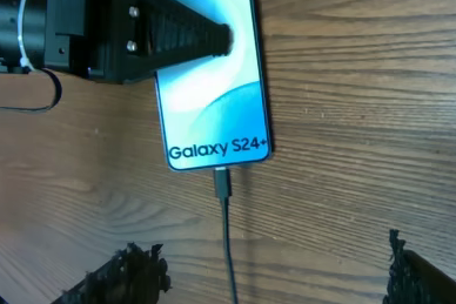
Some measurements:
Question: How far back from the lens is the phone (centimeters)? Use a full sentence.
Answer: The phone has a depth from the camera of 27.1 centimetres.

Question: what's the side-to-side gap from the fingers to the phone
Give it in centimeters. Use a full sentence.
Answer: Taken left-right from the claw, the phone is located 4.8 centimetres left.

